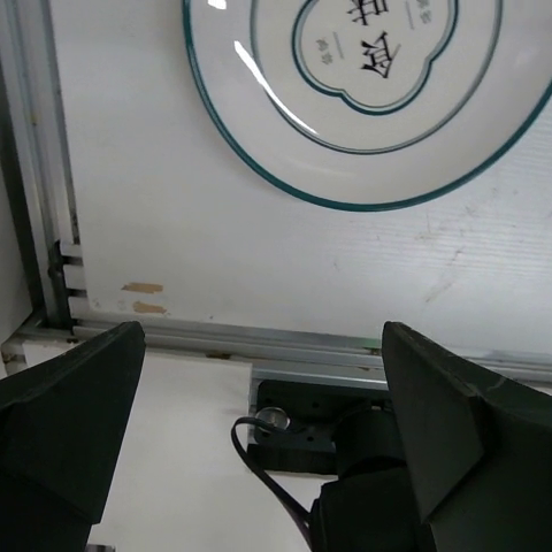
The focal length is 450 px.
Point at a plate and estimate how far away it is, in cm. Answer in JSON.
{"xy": [361, 104], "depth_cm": 25.8}
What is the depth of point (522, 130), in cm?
24.4
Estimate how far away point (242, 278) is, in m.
0.333
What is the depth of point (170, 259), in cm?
32.8
